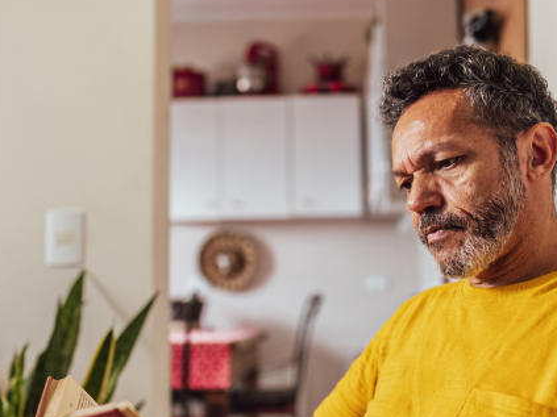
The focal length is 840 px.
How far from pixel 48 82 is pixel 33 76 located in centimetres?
4

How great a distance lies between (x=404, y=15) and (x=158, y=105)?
179 centimetres

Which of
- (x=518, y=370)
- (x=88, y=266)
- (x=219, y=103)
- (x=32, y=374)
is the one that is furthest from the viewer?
(x=219, y=103)

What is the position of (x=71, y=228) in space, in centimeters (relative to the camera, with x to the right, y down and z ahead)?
(-55, 5, 226)

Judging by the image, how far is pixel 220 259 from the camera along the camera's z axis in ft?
19.8

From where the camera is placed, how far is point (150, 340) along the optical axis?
7.35ft

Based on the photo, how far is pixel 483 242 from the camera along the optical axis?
112cm

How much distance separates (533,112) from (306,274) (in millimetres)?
4837

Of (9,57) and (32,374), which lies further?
(9,57)

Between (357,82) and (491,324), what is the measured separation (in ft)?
17.4

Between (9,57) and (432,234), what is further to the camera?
(9,57)

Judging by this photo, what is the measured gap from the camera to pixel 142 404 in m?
2.12

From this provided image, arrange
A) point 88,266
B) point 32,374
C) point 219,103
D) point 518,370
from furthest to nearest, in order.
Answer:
point 219,103 → point 88,266 → point 32,374 → point 518,370

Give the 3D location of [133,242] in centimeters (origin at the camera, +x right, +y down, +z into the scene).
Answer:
(-38, 9, 225)

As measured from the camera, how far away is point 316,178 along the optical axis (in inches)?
228

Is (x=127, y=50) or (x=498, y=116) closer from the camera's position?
(x=498, y=116)

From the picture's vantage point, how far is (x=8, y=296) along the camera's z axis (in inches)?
88.8

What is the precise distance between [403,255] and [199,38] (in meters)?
2.23

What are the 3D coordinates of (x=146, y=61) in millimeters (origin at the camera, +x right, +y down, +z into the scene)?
(-355, -398, 2318)

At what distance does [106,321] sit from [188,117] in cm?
385

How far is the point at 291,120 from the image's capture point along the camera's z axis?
587 cm

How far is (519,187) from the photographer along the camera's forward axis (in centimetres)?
115

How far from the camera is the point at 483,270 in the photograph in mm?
1166
